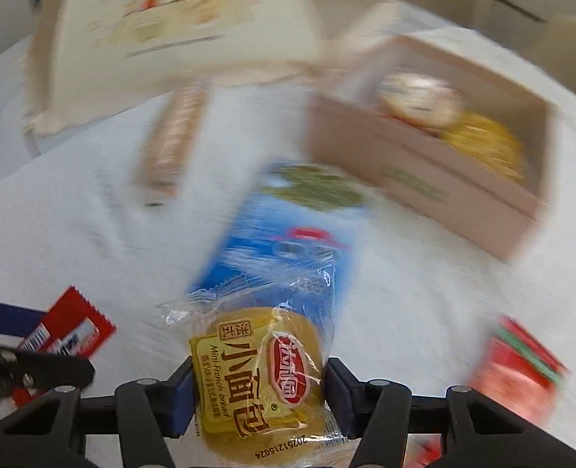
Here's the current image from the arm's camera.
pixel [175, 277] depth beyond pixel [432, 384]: 45 mm
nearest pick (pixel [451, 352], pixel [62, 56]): pixel [451, 352]
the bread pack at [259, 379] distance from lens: 112 mm
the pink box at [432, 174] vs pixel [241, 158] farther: pixel [241, 158]
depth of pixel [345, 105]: 270 mm
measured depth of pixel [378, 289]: 249 mm
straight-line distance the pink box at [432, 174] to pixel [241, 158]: 164 mm
